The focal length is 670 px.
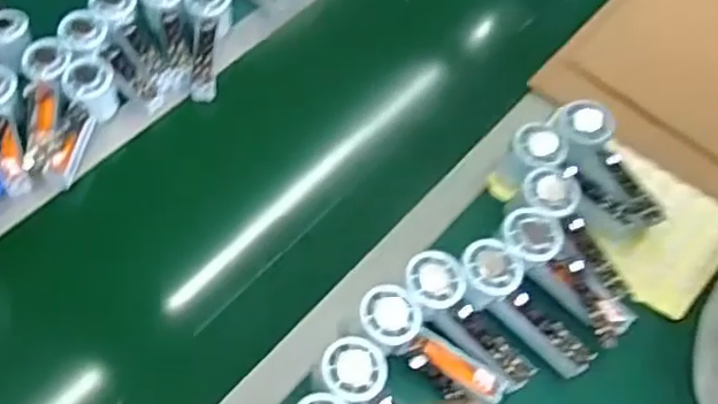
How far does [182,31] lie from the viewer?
817 millimetres

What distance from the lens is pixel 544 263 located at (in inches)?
28.14

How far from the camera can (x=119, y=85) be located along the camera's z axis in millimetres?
754

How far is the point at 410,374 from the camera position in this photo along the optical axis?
624 mm

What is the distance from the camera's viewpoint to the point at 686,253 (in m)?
0.79

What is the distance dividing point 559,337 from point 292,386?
25.8 centimetres

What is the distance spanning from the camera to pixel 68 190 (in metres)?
0.71

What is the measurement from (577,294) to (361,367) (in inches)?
9.13

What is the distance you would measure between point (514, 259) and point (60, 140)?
495mm

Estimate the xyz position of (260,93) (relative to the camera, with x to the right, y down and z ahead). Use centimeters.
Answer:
(-17.3, -18.1, 113.4)

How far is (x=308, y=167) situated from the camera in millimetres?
1254

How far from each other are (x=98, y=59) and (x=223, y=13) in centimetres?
17.0

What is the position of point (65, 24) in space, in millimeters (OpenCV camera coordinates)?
(-352, -212, 765)

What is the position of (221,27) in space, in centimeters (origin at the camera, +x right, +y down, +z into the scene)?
(-17.9, -22.1, 85.0)

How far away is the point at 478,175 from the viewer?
0.79 m

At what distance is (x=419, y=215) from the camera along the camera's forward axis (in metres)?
0.77
